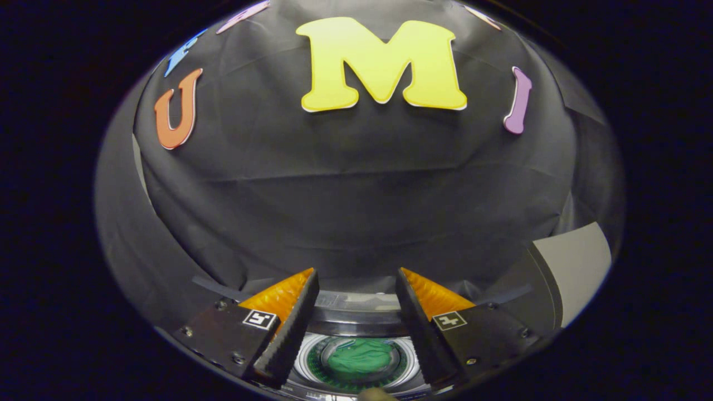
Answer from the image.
deeper of point (x=287, y=153) and point (x=323, y=273): Point (x=323, y=273)
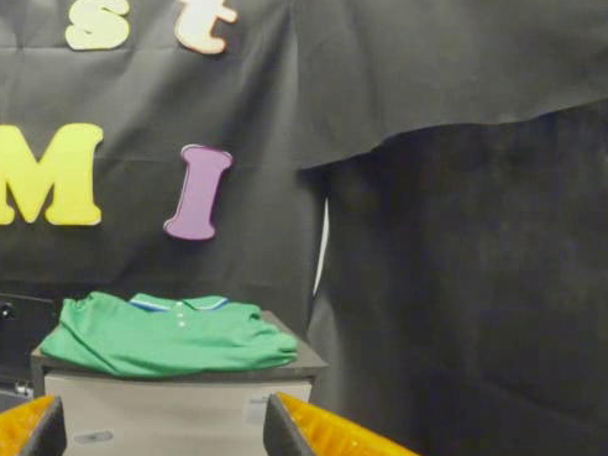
deeper of point (x=459, y=205) and the folded green shirt at (x=169, y=336): Point (x=459, y=205)
